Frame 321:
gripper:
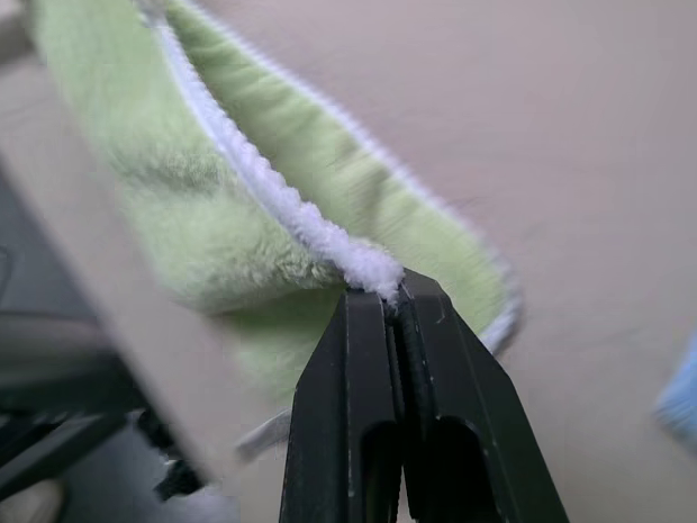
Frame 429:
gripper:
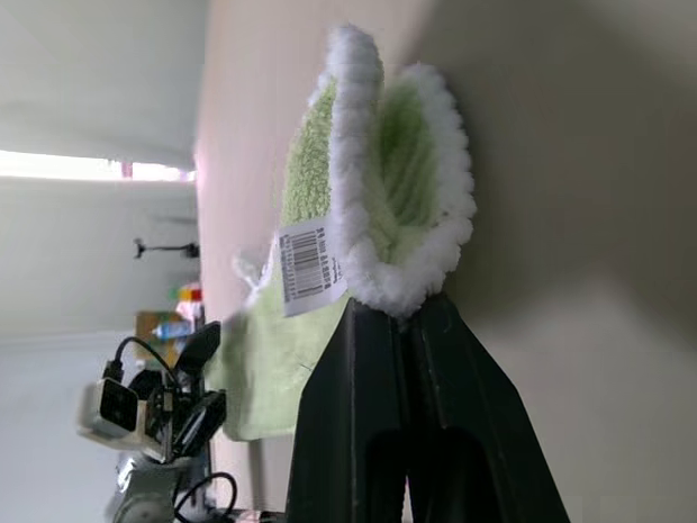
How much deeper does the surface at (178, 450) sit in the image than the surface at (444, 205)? 28.5 cm
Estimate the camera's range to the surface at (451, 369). 6.5 cm
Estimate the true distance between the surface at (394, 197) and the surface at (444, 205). 1.8 cm
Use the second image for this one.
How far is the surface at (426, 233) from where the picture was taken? 9.3 cm
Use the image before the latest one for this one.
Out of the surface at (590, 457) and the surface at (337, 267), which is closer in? the surface at (337, 267)
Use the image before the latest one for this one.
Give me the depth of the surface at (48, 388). 44.0 cm
